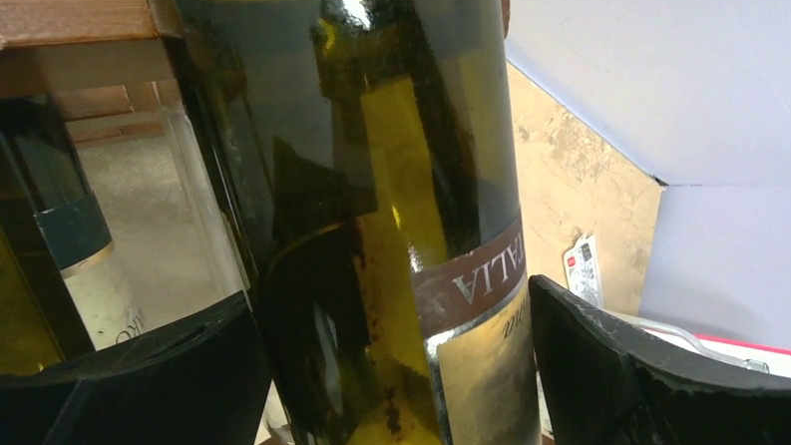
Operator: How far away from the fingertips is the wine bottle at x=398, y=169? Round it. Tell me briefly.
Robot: roughly 8 centimetres
